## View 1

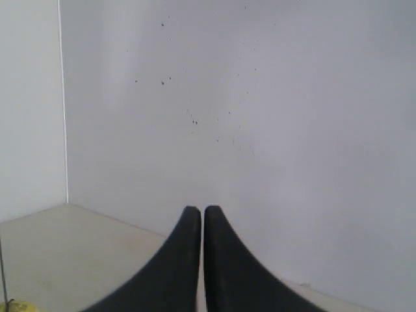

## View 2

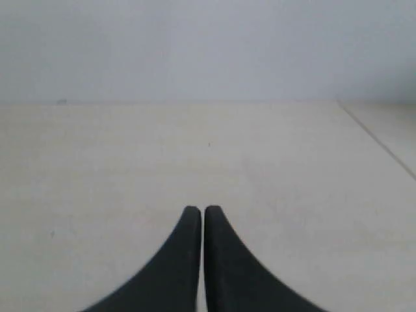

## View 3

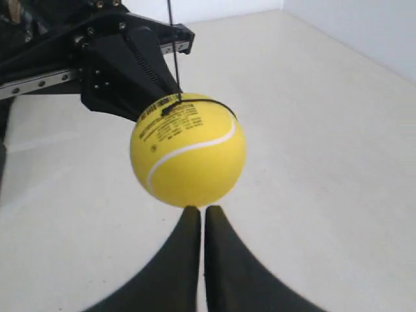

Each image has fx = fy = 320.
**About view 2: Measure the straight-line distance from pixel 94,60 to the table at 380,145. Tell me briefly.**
About 52.8 centimeters.

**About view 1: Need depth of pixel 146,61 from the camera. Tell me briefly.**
Roughly 76.7 centimeters.

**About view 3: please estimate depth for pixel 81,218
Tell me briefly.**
36.3 centimeters from the camera.

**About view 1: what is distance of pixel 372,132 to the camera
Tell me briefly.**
It's 55.6 centimeters away.

